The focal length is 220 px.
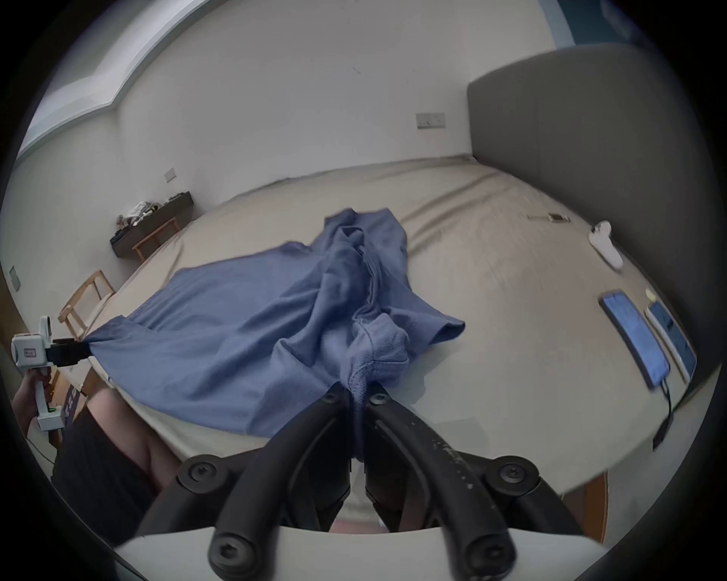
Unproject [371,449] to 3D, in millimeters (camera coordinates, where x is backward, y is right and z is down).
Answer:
(-77, 3, 69)

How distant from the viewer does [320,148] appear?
1176 millimetres

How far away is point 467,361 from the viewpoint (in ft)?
0.61

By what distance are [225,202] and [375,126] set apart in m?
1.27

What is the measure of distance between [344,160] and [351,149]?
8.9 cm

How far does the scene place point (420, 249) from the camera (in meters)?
0.34

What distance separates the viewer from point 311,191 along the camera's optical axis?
84.0cm

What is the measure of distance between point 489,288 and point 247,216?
2.885 feet

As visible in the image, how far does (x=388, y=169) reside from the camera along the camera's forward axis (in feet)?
3.16

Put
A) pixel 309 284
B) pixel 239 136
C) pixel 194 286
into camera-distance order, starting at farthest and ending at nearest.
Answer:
pixel 239 136, pixel 194 286, pixel 309 284

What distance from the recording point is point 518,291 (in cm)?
23.1

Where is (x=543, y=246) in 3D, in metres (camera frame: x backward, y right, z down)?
(-0.289, 0.318, -0.079)

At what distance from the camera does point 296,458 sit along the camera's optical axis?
0.170 ft

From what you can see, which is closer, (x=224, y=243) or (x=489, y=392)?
(x=489, y=392)

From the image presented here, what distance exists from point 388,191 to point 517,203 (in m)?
0.39

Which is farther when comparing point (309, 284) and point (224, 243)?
point (224, 243)

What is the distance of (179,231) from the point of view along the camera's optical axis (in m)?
1.12

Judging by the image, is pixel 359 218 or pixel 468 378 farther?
pixel 359 218

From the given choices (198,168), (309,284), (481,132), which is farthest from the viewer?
(198,168)

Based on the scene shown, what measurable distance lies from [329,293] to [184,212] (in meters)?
2.10

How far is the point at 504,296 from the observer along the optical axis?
232mm

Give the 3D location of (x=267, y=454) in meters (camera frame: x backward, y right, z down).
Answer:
(-0.051, -0.031, 0.052)

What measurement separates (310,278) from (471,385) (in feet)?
0.70
